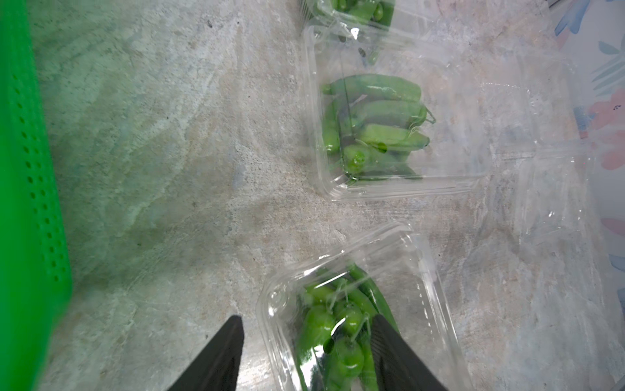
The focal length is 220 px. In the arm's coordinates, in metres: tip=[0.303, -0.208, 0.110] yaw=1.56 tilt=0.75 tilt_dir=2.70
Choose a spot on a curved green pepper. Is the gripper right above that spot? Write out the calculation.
Curved green pepper: at (385, 87)
Going straight down, the gripper lands at: (266, 286)
Gap right in the picture: about 0.098 m
Gap up in the picture: about 0.168 m
Picture right, in the arm's axes = (cos(yaw), sin(yaw)) = (cos(1.56), sin(1.56)) = (0.011, 1.000)
Picture up, in the arm's axes = (-sin(yaw), cos(yaw)) = (-1.000, 0.011)
Move = gap right * picture right + gap up * picture up = 0.098 * (0.011, 1.000) + 0.168 * (-1.000, 0.011) = (-0.167, 0.100) m
Target = tip + move = (0.303, -0.208) + (-0.167, 0.100) = (0.136, -0.108) m
Length of the move = sqrt((-0.167)^2 + 0.100^2) = 0.195 m
Lined up (within 0.02 m)? 0.195 >= 0.02, so no
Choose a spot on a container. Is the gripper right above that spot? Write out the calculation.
Container: at (389, 251)
Going straight down, the gripper lands at: (266, 286)
Gap right in the picture: about 0.130 m
Gap up in the picture: about 0.024 m
Picture right, in the arm's axes = (cos(yaw), sin(yaw)) = (cos(1.56), sin(1.56)) = (0.011, 1.000)
Picture up, in the arm's axes = (-sin(yaw), cos(yaw)) = (-1.000, 0.011)
Move = gap right * picture right + gap up * picture up = 0.130 * (0.011, 1.000) + 0.024 * (-1.000, 0.011) = (-0.023, 0.130) m
Target = tip + move = (0.303, -0.208) + (-0.023, 0.130) = (0.280, -0.078) m
Length of the move = sqrt((-0.023)^2 + 0.130^2) = 0.132 m
Lined up (within 0.02 m)? 0.132 >= 0.02, so no
